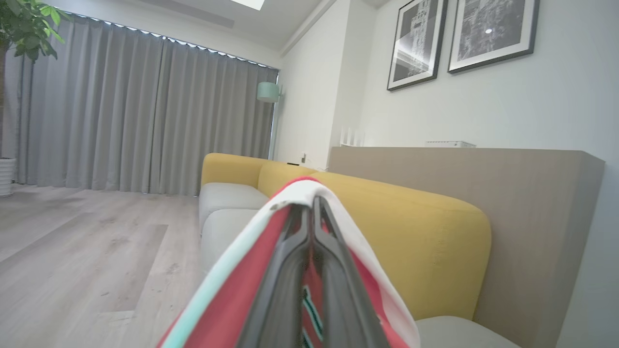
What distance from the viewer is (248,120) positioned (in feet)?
11.498

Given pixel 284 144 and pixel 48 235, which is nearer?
pixel 48 235

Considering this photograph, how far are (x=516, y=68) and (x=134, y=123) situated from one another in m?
3.682

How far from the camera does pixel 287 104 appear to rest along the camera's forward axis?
3.104 m

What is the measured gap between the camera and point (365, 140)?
77.65 inches

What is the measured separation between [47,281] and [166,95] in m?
2.636

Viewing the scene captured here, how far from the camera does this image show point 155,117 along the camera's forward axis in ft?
9.871

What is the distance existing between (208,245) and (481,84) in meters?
1.535

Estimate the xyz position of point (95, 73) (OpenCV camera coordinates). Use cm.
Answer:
(-253.3, -132.9, 268.2)

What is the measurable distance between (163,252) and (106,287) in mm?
453

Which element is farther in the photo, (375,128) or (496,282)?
(375,128)

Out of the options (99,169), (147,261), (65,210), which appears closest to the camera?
(147,261)

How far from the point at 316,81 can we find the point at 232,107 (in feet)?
5.218

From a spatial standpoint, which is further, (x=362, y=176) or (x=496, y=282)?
(x=362, y=176)

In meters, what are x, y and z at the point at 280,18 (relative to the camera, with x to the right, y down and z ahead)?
(-0.344, -1.951, 2.722)

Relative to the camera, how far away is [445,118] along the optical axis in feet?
4.367

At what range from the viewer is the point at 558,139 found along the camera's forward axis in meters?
0.870

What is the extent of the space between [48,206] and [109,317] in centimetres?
191.0

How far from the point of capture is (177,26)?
9.625 ft

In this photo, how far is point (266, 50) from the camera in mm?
3431

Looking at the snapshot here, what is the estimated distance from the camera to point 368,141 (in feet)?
6.350

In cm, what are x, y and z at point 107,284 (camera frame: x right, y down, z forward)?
(-98.1, 48.7, 110.8)

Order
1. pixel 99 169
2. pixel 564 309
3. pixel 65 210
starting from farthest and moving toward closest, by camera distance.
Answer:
pixel 99 169 → pixel 65 210 → pixel 564 309
